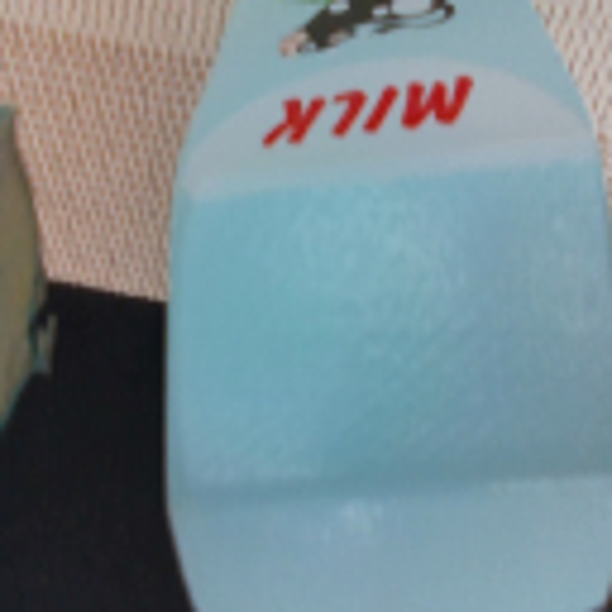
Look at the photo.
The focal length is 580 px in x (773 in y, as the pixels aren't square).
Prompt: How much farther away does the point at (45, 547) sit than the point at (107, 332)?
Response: 1.2 inches

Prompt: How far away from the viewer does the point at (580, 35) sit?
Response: 4.7 inches

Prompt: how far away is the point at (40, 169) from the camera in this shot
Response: 4.9 inches

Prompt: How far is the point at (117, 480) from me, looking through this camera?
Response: 6.4 inches

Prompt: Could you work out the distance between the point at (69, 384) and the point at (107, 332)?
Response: 0.6 inches

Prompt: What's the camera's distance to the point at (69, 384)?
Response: 5.8 inches

